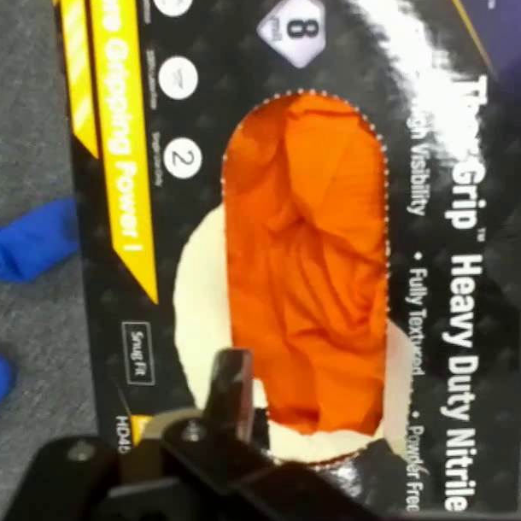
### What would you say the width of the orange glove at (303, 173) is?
4.4 centimetres

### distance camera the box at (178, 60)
16.5 centimetres

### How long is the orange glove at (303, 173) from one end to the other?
9.5 centimetres

